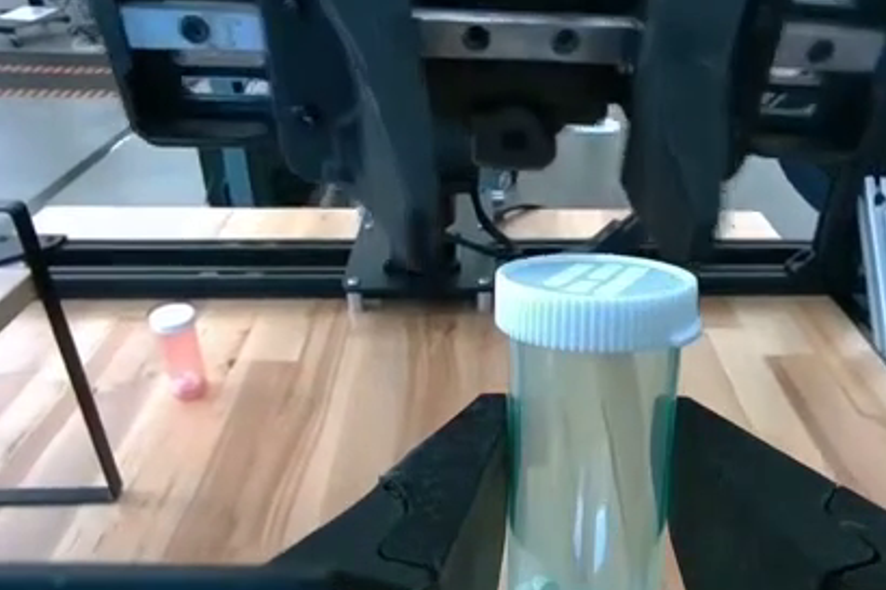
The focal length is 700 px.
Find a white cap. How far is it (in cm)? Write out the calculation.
Position in the image: (593, 303)
Endpoints: (495, 303), (696, 303)
Size in pixels = 696 - 495 = 201 px
Actual size ≈ 2.7 cm
Distance = focal length · actual size / size in pixels = 700 · 2.7 / 201 = 9.4 cm
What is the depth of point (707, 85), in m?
0.121
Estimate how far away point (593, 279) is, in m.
0.099
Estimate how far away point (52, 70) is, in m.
3.980
